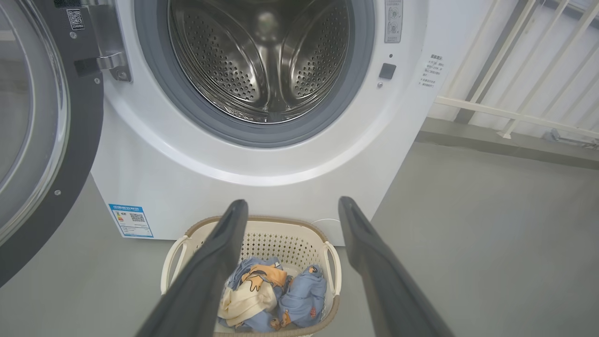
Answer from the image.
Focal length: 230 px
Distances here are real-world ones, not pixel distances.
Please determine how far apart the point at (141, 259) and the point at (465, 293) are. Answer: 78.1cm
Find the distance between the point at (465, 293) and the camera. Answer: 56.9cm
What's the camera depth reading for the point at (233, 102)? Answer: 39.8cm
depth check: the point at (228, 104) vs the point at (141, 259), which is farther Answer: The point at (141, 259)
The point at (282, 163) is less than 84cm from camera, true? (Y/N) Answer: Y
